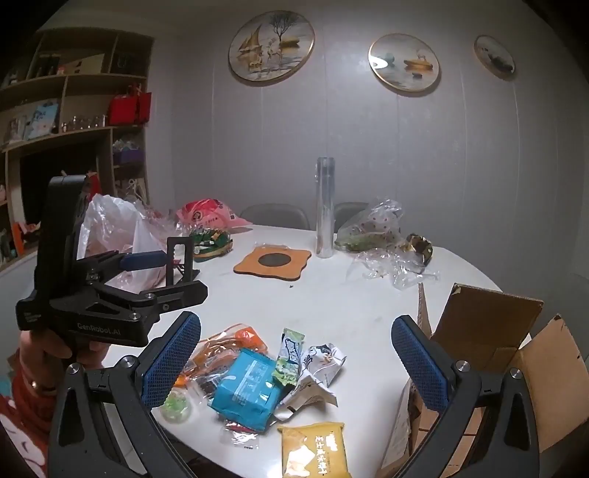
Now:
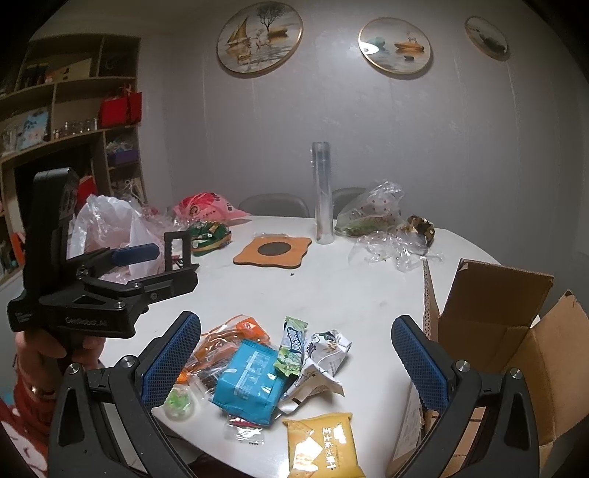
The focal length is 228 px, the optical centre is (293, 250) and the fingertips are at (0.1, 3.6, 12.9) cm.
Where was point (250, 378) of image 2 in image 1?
[248, 385]
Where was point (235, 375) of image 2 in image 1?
[234, 382]
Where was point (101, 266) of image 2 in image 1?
[109, 271]
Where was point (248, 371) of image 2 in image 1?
[247, 378]
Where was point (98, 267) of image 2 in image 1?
[107, 272]
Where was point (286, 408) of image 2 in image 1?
[282, 416]
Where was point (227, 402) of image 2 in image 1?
[225, 407]
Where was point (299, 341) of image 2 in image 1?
[297, 353]
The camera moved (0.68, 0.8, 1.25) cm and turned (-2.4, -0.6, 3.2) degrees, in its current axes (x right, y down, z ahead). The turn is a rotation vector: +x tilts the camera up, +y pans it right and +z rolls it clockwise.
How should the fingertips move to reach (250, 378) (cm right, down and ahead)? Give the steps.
In image 1: (248, 385)
Lens distortion: too large to triangulate
Depth ≈ 21.9 cm
Right of the camera ≈ -4.7 cm
Down from the camera ≈ 14.1 cm
Offset = (right, down, depth) − fingertips = (-4.7, 14.1, 21.9) − (0.1, 3.6, 12.9) = (-4.8, 10.5, 9.0) cm
Between the fingers? no
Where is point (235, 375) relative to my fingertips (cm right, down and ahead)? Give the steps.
In image 1: (234, 382)
Lens distortion: significant, but it mostly cancels in the depth
With the camera's turn undone = (234, 382) rotated by (2.4, 0.6, -3.2) degrees = (245, 372)
Disparity in x = 245 − 235 = 10 px
Pixels from centre = 245 − 293 = -48 px
Depth = (focal length × move right − pixels from centre × move ahead) ÷ disparity = (228 × 0.68 − (-48) × 1.25) ÷ 10 = (155.04 − (-60)) ÷ 10 = 215.04 ÷ 10 = 21.5 cm
Right of the camera ≈ -6.2 cm
Down from the camera ≈ 13.6 cm
Offset = (right, down, depth) − fingertips = (-6.2, 13.6, 21.5) − (0.1, 3.6, 12.9) = (-6.3, 10.0, 8.6) cm
Between the fingers? no
